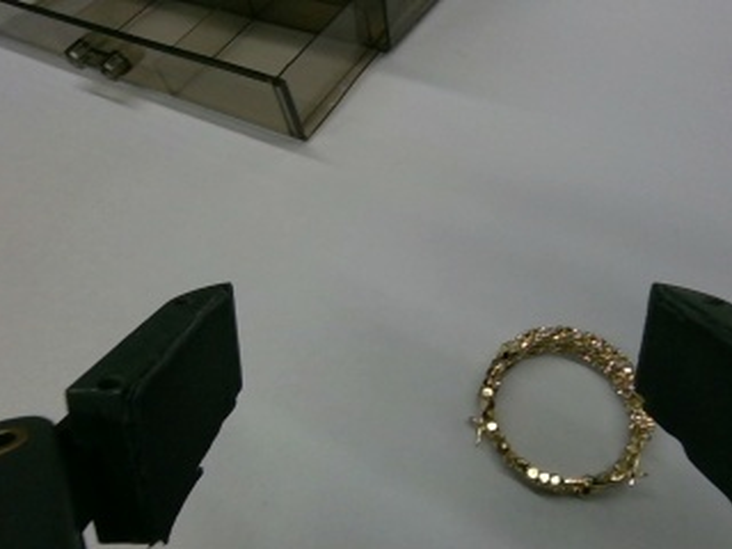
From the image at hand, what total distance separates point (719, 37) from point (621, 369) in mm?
175

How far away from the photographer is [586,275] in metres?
0.157

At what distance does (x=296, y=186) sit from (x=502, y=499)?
0.133 m

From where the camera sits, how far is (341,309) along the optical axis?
16.3 cm

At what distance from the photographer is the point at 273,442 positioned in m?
0.142

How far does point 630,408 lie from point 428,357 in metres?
0.057

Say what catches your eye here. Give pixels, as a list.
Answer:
- gold bracelet [561, 410]

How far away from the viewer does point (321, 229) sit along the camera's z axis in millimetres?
183

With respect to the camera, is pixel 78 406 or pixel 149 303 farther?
pixel 149 303

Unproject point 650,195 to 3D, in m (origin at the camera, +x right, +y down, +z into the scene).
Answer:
(0.101, -0.028, 0.171)

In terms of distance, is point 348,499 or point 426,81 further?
point 426,81

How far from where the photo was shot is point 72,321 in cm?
17.7

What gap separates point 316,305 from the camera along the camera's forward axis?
16.6cm

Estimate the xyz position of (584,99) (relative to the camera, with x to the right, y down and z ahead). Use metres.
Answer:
(0.091, -0.073, 0.202)

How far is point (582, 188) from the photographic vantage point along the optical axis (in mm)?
177

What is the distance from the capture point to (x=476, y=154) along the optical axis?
193mm

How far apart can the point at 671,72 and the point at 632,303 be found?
4.72 inches

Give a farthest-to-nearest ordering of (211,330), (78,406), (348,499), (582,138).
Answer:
1. (582,138)
2. (348,499)
3. (211,330)
4. (78,406)
